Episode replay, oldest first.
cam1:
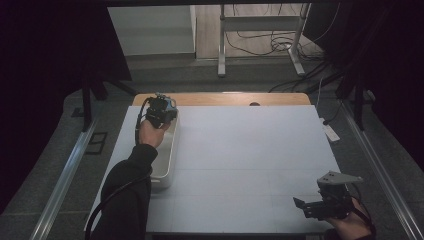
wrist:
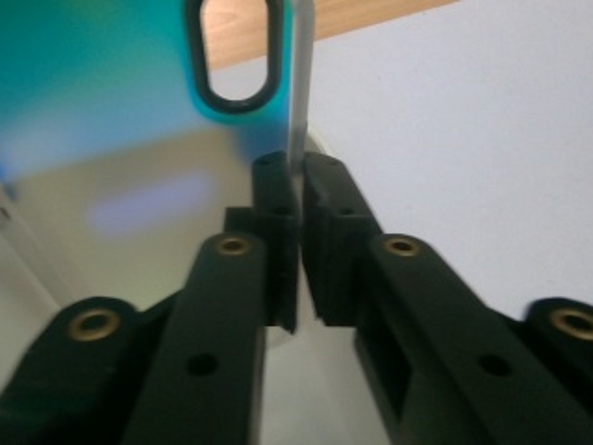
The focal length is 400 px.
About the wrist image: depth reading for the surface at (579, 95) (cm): 26.0
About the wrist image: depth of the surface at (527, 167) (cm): 23.3
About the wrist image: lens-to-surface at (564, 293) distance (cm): 20.6
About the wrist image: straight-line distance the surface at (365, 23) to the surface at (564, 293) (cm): 21.0
